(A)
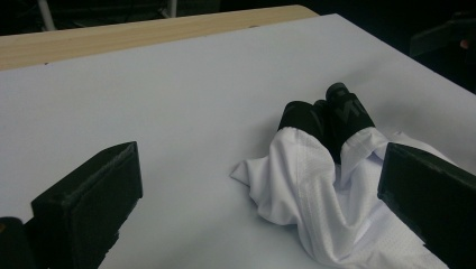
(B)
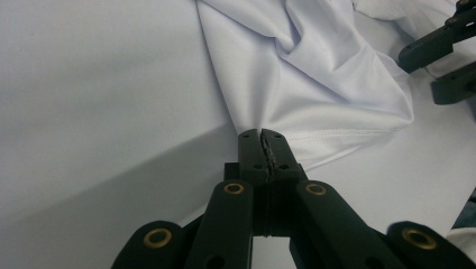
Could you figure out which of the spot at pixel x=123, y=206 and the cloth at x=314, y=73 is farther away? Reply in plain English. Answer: In this photo, of the spot at pixel x=123, y=206 and the cloth at x=314, y=73, the more distant one is the cloth at x=314, y=73.
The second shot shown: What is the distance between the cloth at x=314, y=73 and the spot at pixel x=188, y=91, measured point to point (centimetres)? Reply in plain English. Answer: Measured in 3D, the distance from the cloth at x=314, y=73 to the spot at pixel x=188, y=91 is 7.9 cm.
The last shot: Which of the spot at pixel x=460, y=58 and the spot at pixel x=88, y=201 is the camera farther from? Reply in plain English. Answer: Of the spot at pixel x=460, y=58 and the spot at pixel x=88, y=201, the more remote from the camera is the spot at pixel x=460, y=58.
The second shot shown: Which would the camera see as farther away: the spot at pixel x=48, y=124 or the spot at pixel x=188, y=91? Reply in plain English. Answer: Of the spot at pixel x=48, y=124 and the spot at pixel x=188, y=91, the camera is farther from the spot at pixel x=188, y=91.
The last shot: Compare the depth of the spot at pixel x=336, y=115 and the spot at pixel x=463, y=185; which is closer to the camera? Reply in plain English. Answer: The spot at pixel x=336, y=115 and the spot at pixel x=463, y=185 differ in depth, and the closer of them is the spot at pixel x=336, y=115.
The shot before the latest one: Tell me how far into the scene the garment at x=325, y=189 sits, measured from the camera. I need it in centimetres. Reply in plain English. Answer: Looking through the camera, the garment at x=325, y=189 is about 16.8 cm away.
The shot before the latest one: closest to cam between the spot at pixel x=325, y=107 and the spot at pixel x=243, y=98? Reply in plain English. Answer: Between the spot at pixel x=325, y=107 and the spot at pixel x=243, y=98, the one that comes first in depth is the spot at pixel x=325, y=107.
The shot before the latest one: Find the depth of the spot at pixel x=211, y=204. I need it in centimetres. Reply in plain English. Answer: Looking through the camera, the spot at pixel x=211, y=204 is about 18.7 cm away.
